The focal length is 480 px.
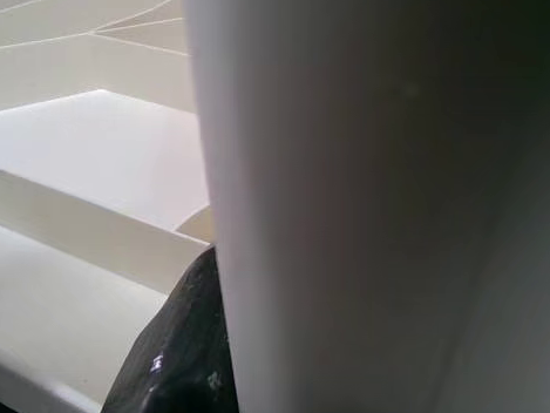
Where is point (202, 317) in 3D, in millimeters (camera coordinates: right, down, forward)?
(-10, 15, 65)

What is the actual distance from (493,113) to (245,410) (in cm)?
4.7

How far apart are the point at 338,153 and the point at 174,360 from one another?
3.5 cm

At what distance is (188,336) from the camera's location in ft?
0.206

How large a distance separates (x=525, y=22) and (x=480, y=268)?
25 millimetres

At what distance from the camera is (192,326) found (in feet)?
0.209

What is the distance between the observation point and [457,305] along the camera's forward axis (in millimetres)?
52

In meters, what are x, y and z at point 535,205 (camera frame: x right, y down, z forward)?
(0.026, 0.000, 0.045)

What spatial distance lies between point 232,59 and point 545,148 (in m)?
0.031

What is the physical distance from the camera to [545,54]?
38 mm

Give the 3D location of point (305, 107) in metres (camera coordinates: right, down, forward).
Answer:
(0.003, -0.009, 0.043)

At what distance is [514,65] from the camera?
0.124 ft

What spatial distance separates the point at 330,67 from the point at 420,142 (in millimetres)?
11

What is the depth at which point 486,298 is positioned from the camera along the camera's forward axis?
0.051 meters

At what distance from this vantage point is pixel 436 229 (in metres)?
0.047

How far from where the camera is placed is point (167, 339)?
0.063 m

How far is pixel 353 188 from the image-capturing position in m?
0.046

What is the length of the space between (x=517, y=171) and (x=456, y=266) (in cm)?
1.2
